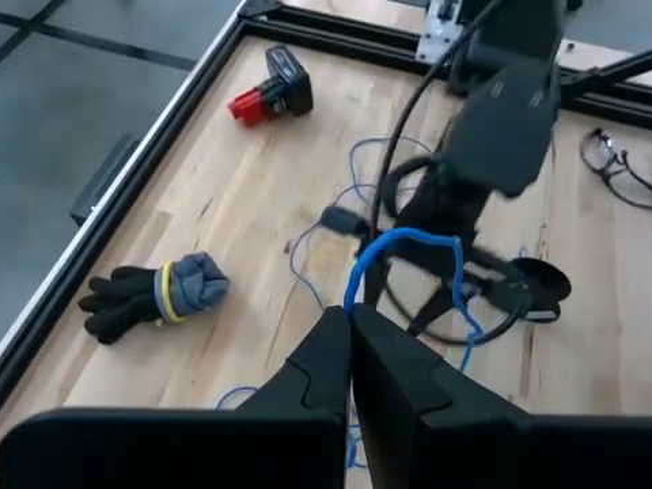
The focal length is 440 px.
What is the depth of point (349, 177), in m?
0.578
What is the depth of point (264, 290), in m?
0.493
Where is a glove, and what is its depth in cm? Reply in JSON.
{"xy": [144, 294], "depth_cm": 44.5}
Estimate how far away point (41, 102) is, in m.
1.745
